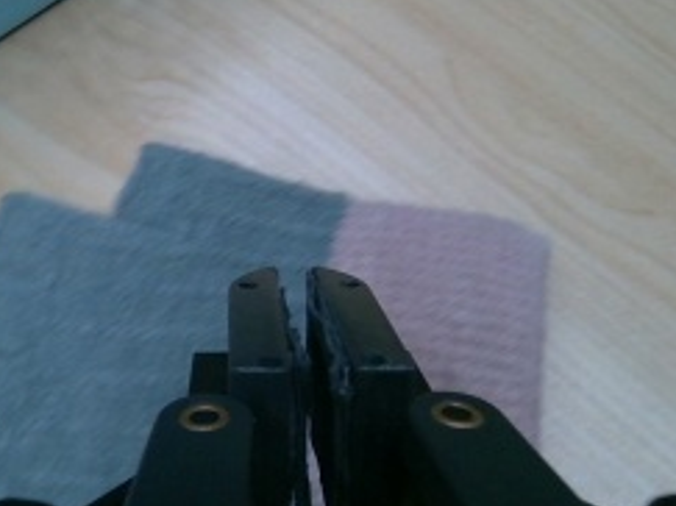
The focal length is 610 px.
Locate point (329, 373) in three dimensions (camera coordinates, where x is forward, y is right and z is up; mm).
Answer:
(80, -1, -16)

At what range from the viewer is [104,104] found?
0.617 ft

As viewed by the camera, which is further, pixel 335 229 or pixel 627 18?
pixel 627 18

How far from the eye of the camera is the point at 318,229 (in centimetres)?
17.7

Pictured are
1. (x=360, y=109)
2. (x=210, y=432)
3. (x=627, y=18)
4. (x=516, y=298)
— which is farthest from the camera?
(x=627, y=18)

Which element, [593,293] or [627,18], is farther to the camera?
[627,18]

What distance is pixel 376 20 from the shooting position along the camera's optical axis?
21.2cm

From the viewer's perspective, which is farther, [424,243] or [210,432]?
[424,243]

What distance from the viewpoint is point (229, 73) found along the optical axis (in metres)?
0.20

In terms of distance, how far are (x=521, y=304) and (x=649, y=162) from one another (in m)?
0.06

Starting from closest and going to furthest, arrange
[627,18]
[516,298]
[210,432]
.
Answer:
[210,432]
[516,298]
[627,18]

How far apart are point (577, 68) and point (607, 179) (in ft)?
0.14

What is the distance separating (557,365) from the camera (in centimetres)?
16.7

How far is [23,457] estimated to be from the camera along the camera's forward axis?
133 millimetres

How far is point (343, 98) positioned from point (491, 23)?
0.195ft

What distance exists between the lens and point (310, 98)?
0.643ft

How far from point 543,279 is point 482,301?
0.02 meters

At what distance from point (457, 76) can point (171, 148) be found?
0.10m

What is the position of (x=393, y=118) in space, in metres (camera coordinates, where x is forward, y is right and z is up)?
(0.196, 0.016, 0.042)

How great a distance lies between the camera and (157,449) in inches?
2.36

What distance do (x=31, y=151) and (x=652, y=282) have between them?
185 millimetres

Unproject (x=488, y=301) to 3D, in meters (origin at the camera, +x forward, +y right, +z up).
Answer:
(0.173, 0.040, -0.013)

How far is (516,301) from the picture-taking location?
173 millimetres
